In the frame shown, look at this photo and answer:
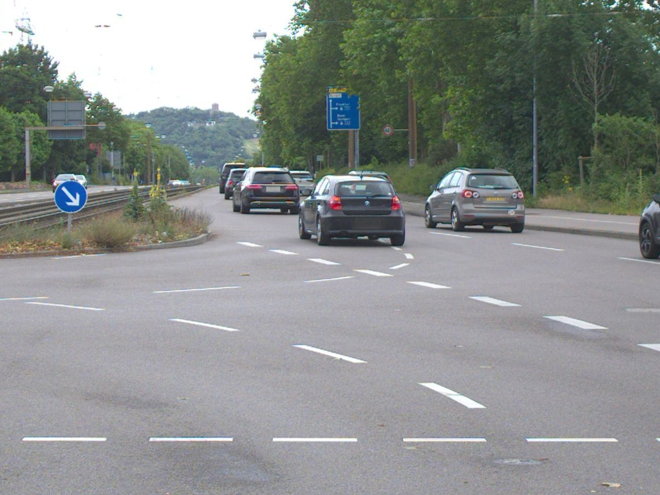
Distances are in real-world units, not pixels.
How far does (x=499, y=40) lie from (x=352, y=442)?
59.3 metres

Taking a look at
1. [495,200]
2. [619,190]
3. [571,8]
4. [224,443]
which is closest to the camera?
[224,443]

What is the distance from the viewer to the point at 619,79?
208ft

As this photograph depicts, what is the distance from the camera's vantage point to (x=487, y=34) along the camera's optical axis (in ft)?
235

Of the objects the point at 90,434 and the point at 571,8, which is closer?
the point at 90,434

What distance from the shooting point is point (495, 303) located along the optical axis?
2205cm

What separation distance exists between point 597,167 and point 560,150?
19.4 ft

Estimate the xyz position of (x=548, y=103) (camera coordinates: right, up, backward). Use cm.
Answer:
(802, 525, -6873)

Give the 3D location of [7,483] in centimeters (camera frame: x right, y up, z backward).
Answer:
(-163, -119, -943)

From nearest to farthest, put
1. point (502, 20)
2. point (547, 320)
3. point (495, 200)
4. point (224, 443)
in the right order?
point (224, 443) → point (547, 320) → point (495, 200) → point (502, 20)

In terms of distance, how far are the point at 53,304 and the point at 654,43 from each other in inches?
1738

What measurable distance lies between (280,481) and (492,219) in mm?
35842

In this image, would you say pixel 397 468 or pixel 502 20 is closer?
pixel 397 468

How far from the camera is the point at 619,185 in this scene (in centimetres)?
5720

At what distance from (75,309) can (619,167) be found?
3983 cm

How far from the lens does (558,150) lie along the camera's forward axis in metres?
67.2

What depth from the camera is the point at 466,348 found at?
54.6 ft

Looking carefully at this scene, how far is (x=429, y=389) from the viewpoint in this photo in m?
13.6

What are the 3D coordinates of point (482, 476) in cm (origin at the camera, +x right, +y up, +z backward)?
(80, -119, -980)

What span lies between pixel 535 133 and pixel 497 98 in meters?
2.09

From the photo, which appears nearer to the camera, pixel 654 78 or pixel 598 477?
pixel 598 477

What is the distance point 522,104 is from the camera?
6820 centimetres

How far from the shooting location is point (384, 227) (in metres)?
35.9
